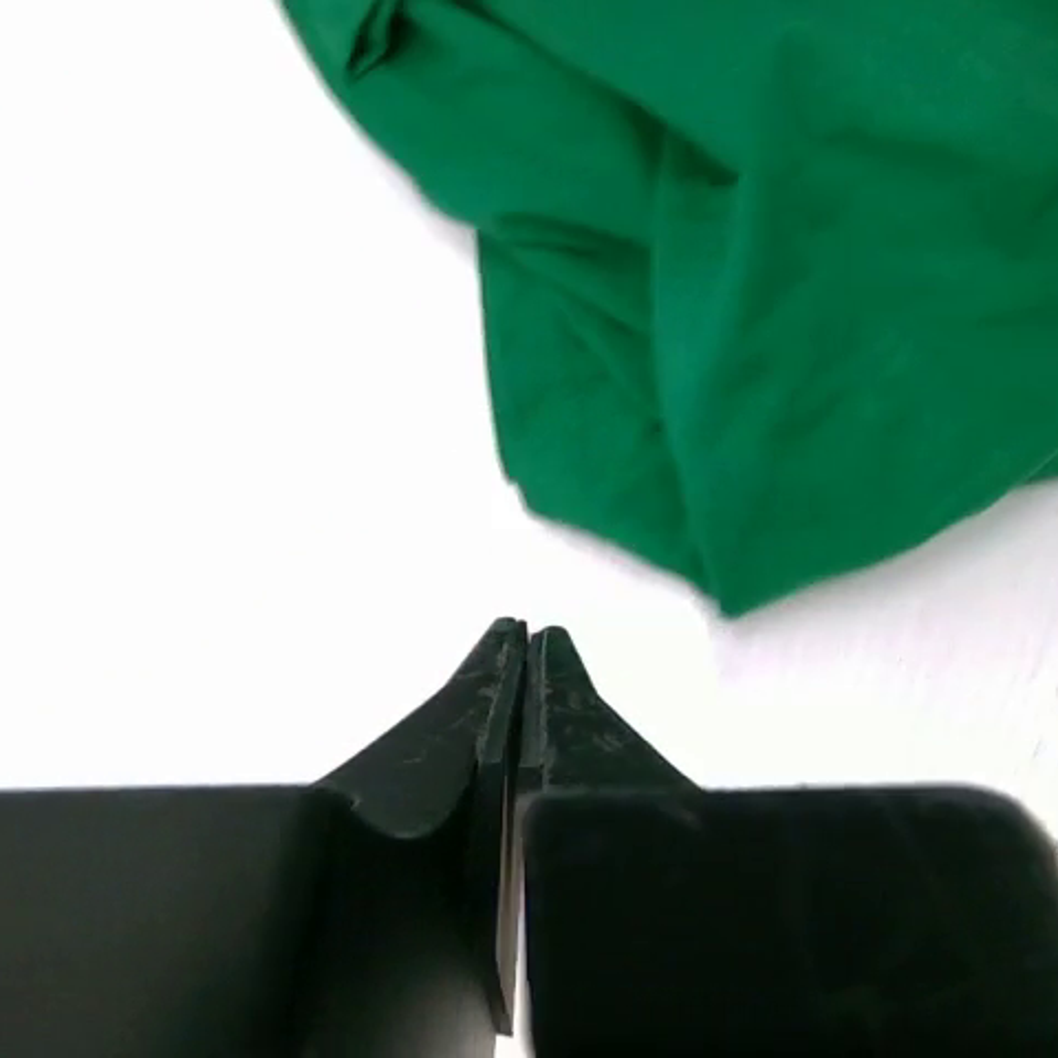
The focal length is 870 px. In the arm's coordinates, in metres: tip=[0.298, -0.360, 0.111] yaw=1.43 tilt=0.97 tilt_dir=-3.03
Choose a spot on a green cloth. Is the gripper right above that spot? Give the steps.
Green cloth: pixel (838, 270)
Where the gripper would land: (668, 609)
Error right in the picture ≈ 0.048 m
Error up in the picture ≈ 0.085 m
Picture right, in the arm's axes = (cos(yaw), sin(yaw)) = (cos(1.43), sin(1.43)) = (0.140, 0.990)
Picture up, in the arm's axes = (-sin(yaw), cos(yaw)) = (-0.990, 0.140)
Move = error right × picture right + error up × picture up = 0.048 × (0.140, 0.990) + 0.085 × (-0.990, 0.140) = (-0.077, 0.059) m
Target = tip + move = (0.298, -0.360) + (-0.077, 0.059) = (0.221, -0.301) m
Distance to move = √((-0.077)² + 0.059²) = 0.097 m
Lined up (within 0.02 m)? 0.097 ≥ 0.02, so no
